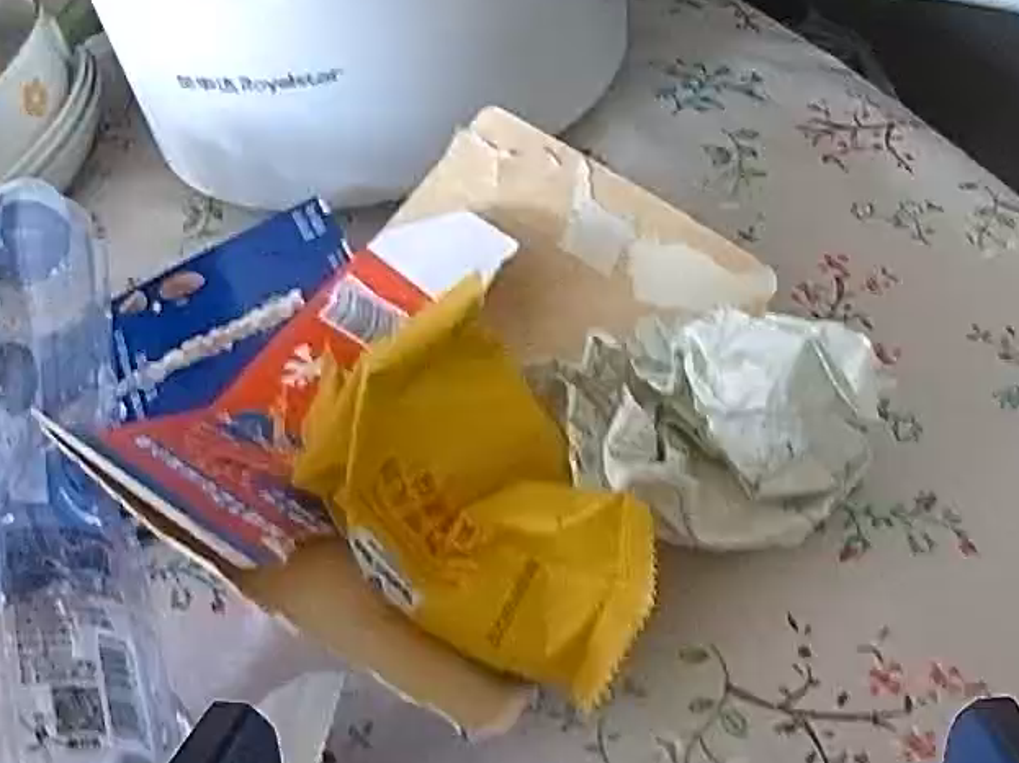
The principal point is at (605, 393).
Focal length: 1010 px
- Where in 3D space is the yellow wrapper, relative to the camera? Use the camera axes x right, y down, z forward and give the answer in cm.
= -4.4, 0.5, 25.1
